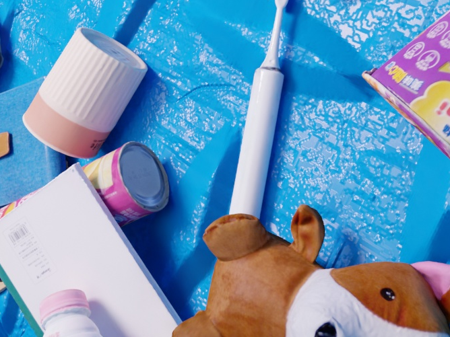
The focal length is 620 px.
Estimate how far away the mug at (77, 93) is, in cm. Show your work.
Edge pixels: (116, 40), (52, 149)
Real size ≈ 12.8 cm
Size in the image = sqrt((116 - 52)^2 + (149 - 40)^2) = 126 px
Distance from the camera = focal length * real size / size in the image = 620 * 12.8 / 126 = 63.0 cm
